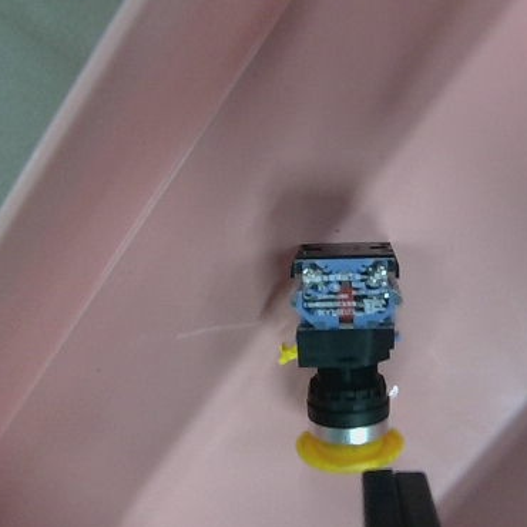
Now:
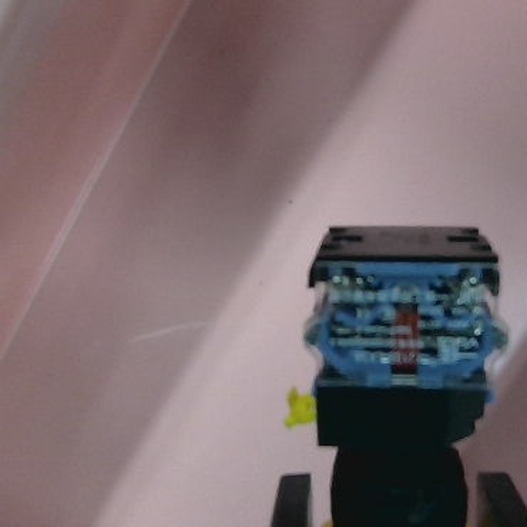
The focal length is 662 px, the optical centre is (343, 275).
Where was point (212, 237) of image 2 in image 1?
[261, 257]
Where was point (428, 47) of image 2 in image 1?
[480, 96]
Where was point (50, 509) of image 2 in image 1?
[86, 495]
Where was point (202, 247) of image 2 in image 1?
[250, 265]
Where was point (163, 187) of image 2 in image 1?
[219, 207]
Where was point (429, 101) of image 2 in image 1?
[477, 147]
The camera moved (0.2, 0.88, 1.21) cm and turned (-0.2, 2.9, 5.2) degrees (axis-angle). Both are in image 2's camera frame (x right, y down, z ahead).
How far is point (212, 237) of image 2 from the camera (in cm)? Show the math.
In image 1: (261, 257)
Lens distortion: small
With the camera's turn undone = (261, 257) rotated by (0.2, -2.9, -5.2) degrees = (225, 264)
Shift in y = 264 - 237 = 27 px
Pixels from centre = 264 - 275 = -11 px
Depth = (focal length × move down - pixels from centre × move ahead) / shift = (662 × 0.88 - (-11) × 1.21) / 27 = (582.56 - (-13.31)) / 27 = 595.87 / 27 = 22.1 cm
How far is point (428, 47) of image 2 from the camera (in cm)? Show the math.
In image 1: (480, 96)
Lens distortion: small
With the camera's turn undone = (480, 96) rotated by (0.2, -2.9, -5.2) degrees = (429, 85)
Shift in y = 85 - 47 = 38 px
Pixels from centre = 85 - 275 = -190 px
Depth = (focal length × move down - pixels from centre × move ahead) / shift = (662 × 0.88 - (-190) × 1.21) / 38 = (582.56 - (-229.9)) / 38 = 812.46 / 38 = 21.4 cm
